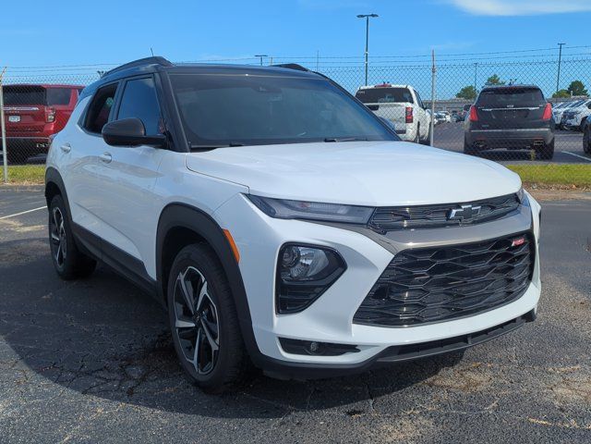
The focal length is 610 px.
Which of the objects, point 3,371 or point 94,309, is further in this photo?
point 94,309

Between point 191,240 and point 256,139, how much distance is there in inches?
31.9

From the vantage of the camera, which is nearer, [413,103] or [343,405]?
[343,405]

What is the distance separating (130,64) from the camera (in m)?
4.65

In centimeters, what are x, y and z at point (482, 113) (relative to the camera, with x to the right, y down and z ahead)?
(419, -243, 1377)

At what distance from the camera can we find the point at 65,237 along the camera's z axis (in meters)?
5.47

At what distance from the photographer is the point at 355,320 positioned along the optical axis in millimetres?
2674

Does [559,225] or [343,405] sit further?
[559,225]

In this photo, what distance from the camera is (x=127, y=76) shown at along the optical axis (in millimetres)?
4457

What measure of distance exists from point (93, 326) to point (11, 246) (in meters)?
3.24

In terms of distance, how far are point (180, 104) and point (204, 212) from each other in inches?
39.7

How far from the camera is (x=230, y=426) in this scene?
294cm

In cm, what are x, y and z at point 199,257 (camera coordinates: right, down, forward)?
(-49, 18, 310)

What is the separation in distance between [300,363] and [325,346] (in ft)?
0.43

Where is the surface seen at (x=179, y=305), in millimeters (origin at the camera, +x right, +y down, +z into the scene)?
(-648, 467, 3432)

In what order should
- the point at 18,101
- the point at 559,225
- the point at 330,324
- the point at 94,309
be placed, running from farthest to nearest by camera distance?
the point at 18,101, the point at 559,225, the point at 94,309, the point at 330,324

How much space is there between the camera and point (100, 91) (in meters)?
5.06

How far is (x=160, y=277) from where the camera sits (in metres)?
3.59

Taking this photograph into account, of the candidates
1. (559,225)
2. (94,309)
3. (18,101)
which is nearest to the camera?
(94,309)

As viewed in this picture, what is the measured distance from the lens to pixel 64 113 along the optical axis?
16016 millimetres

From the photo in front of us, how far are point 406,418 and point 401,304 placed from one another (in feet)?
2.14

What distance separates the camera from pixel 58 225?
568 cm

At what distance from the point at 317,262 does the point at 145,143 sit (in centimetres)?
149
